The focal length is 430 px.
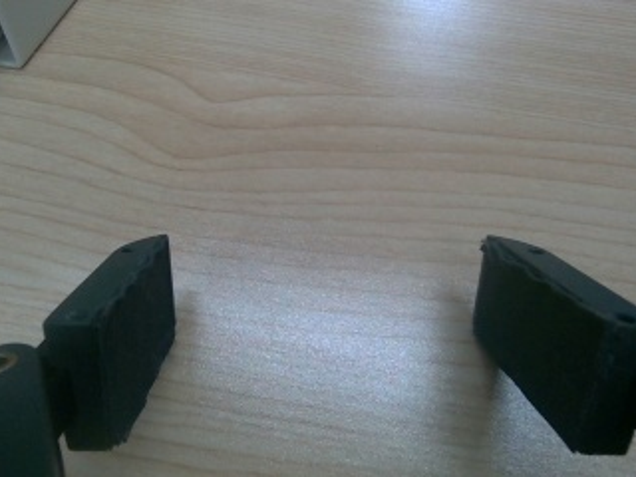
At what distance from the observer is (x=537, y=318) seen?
75 mm

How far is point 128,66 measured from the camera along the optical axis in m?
0.147

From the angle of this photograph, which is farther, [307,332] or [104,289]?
[307,332]

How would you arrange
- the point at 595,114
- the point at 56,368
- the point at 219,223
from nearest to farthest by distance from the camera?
the point at 56,368 < the point at 219,223 < the point at 595,114

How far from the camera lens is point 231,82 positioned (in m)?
0.146

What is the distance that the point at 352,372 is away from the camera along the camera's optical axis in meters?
0.104

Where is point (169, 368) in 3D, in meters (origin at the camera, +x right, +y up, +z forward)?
(-0.035, -0.031, 0.101)

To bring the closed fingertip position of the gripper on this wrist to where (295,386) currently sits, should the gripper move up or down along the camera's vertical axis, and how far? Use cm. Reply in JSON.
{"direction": "down", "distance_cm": 2.8}

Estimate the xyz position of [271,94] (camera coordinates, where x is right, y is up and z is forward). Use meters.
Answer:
(-0.016, 0.048, 0.144)

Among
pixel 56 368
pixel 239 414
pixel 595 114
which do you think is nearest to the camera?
pixel 56 368

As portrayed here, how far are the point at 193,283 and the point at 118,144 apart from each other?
55mm

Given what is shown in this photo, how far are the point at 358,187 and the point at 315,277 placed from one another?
32 millimetres

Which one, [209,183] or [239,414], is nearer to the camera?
[239,414]

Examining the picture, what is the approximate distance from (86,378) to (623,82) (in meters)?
0.184

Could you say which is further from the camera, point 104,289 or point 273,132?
point 273,132

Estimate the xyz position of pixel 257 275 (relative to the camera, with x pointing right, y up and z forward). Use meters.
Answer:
(-0.016, -0.010, 0.113)

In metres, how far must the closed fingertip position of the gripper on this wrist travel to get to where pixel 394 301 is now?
0.021

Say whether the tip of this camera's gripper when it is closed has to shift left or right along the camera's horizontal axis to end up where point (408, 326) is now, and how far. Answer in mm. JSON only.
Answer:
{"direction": "right", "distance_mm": 22}

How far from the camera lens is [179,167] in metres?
0.128

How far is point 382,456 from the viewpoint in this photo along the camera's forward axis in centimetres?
9.6

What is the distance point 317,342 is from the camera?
106 millimetres

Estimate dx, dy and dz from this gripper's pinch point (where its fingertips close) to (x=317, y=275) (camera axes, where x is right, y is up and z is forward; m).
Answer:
(-0.001, -0.003, 0.002)

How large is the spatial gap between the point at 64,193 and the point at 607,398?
13.3cm

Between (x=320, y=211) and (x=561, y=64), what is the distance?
0.350 ft

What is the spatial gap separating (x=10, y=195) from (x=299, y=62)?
10.2 centimetres

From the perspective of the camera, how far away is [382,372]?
0.104m

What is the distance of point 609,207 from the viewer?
131mm
